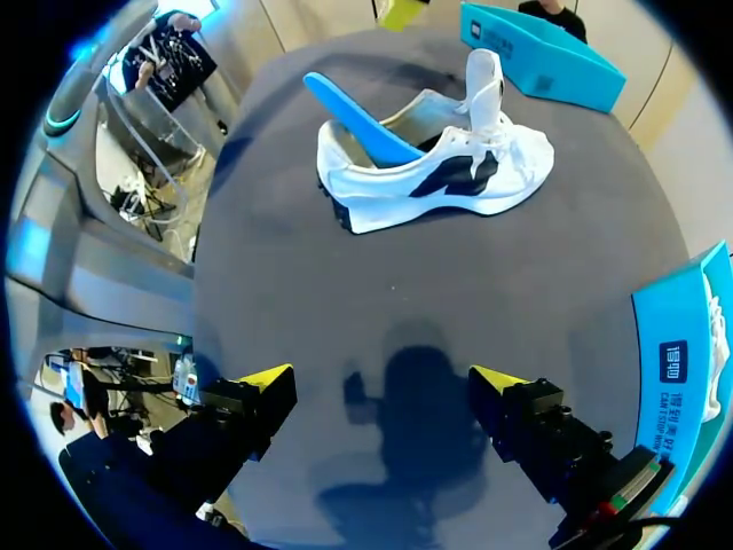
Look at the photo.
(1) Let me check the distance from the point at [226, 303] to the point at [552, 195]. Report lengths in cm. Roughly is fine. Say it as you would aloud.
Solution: Forty-seven centimetres.
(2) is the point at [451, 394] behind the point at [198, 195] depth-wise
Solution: No.
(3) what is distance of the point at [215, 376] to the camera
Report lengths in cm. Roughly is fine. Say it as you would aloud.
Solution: Twenty-six centimetres.
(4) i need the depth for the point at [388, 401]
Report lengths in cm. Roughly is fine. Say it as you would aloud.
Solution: Twenty-two centimetres.
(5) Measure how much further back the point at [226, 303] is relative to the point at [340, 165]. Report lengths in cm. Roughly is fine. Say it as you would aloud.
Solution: Nine centimetres.
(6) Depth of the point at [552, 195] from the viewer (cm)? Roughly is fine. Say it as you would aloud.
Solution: Twenty-five centimetres.
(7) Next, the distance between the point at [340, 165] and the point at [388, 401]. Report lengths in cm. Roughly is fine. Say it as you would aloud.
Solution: Twenty-three centimetres.
